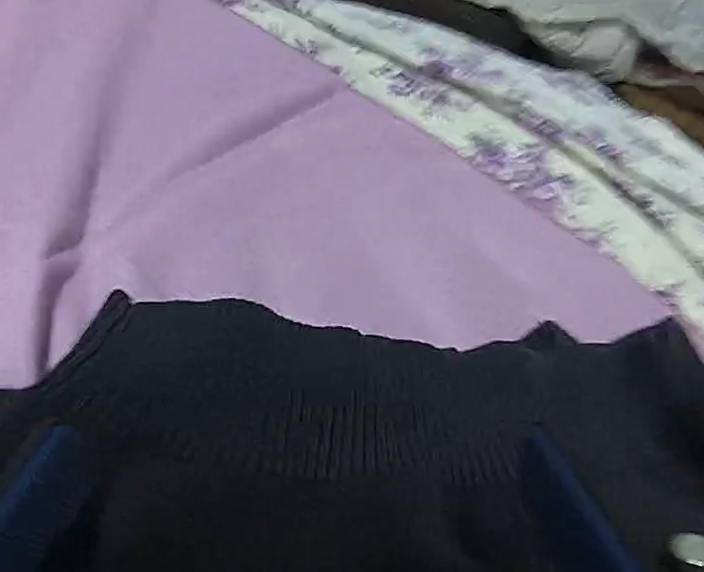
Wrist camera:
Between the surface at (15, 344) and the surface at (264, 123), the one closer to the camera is the surface at (15, 344).
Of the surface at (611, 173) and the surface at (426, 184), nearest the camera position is the surface at (426, 184).
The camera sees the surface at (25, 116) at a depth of 242 mm.
